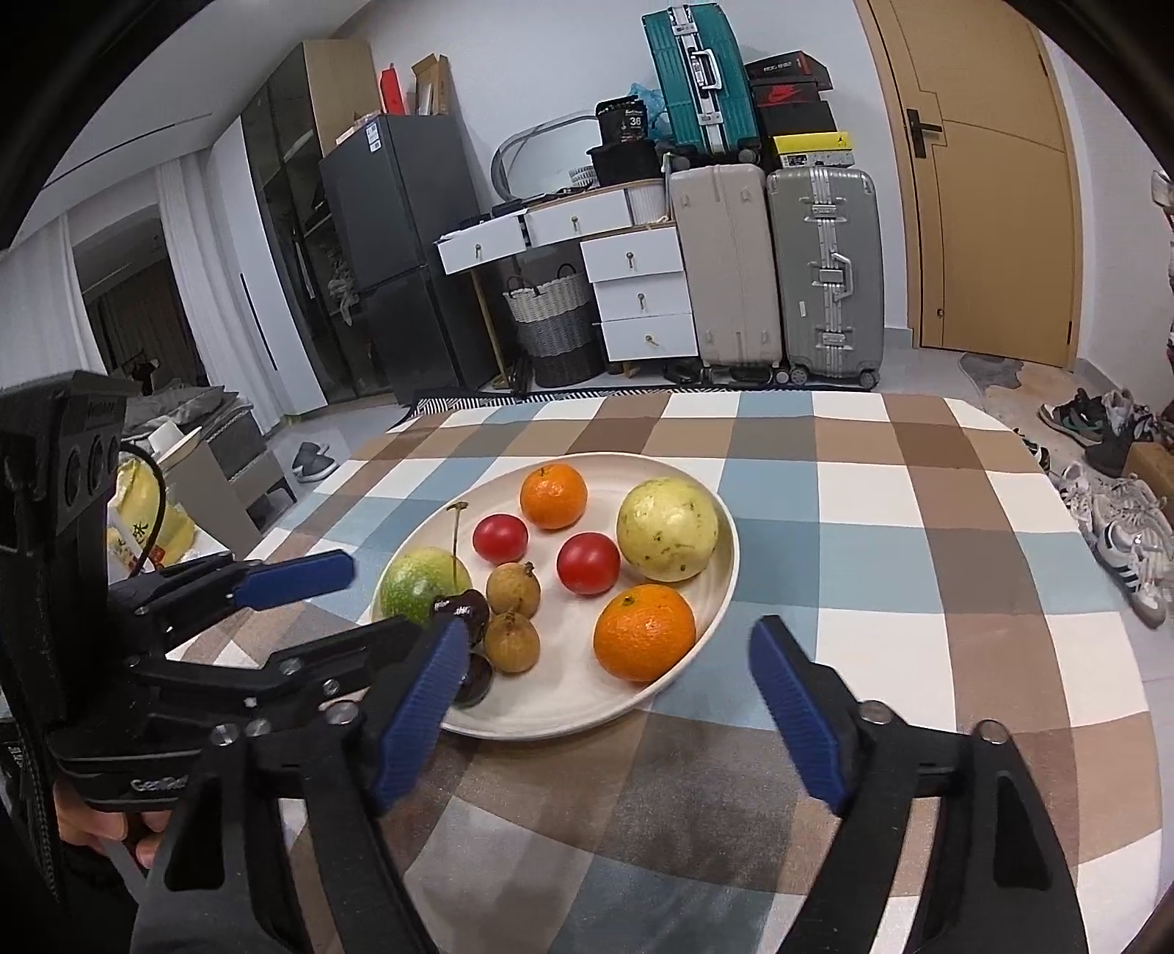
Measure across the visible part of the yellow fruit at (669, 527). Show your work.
True span ~ 5.2 cm
Endpoints: (617, 516), (719, 538)
Span in the image = sqrt((719 - 617)**2 + (538 - 516)**2) = 104 px
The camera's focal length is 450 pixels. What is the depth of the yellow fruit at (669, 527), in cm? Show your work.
Distance from the camera = focal length * true span / span in the image = 450 * 5.2 / 104 = 22.5 cm
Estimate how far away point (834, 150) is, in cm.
105.9
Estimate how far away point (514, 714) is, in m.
0.191
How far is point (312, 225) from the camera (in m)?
2.034
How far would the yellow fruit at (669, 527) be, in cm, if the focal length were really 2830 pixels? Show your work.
Distance from the camera = focal length * true span / span in the image = 2830 * 5.2 / 104 = 141.5 cm
